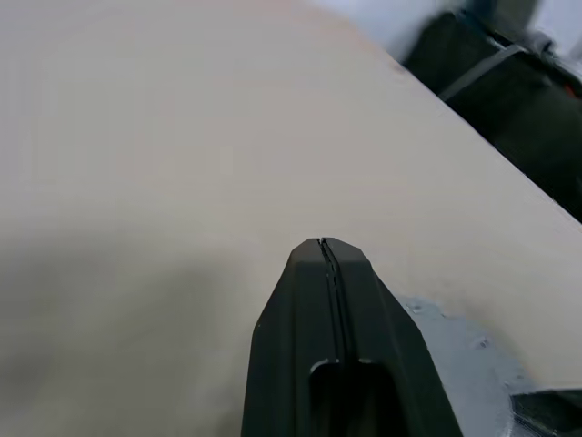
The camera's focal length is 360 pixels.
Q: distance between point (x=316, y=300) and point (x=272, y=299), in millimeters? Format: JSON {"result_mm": 11}
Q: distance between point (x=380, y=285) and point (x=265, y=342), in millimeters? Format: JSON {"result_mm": 26}
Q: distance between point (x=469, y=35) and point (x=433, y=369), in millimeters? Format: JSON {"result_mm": 1095}
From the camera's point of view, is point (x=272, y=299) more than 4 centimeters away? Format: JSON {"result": true}
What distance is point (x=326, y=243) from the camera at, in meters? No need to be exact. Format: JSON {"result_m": 0.09}
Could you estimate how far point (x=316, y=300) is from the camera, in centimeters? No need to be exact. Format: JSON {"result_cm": 7}
